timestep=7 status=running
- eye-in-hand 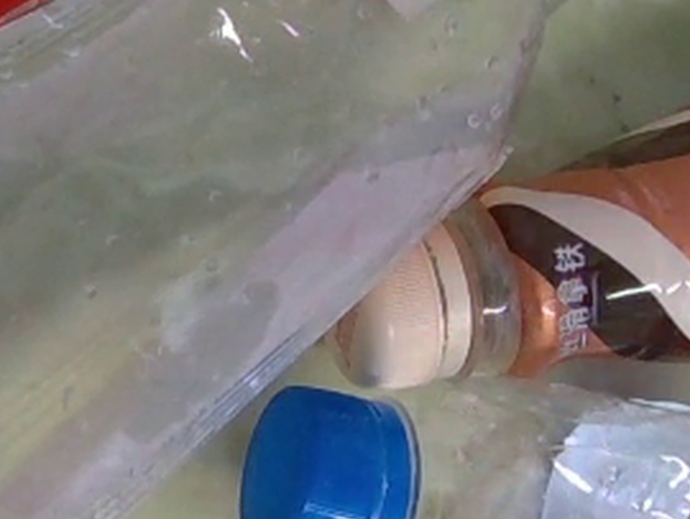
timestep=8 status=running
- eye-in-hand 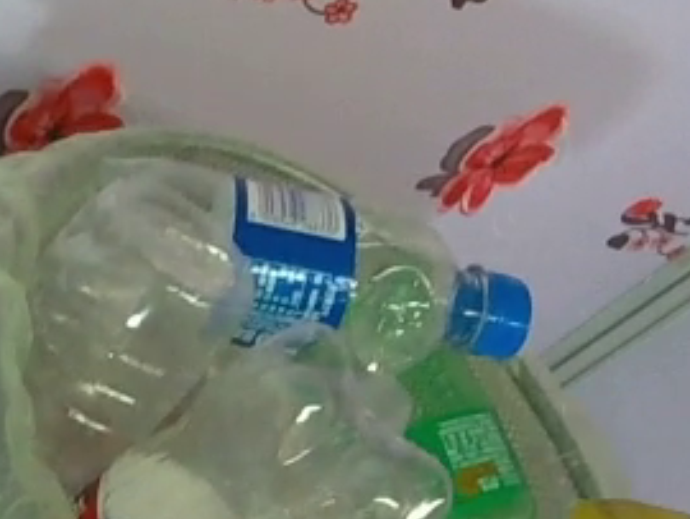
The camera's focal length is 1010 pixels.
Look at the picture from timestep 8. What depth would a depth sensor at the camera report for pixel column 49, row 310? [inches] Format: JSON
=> {"estimate_in": 10.7}
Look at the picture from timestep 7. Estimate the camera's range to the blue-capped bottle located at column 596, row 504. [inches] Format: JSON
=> {"estimate_in": 6.8}
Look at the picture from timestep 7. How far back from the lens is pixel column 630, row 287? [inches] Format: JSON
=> {"estimate_in": 7.5}
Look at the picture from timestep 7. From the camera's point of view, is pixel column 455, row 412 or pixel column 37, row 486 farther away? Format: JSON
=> {"estimate": "pixel column 455, row 412"}
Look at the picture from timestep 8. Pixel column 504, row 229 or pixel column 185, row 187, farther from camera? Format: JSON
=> {"estimate": "pixel column 504, row 229"}
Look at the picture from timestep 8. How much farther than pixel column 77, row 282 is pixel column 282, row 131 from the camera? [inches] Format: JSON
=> {"estimate_in": 15.6}
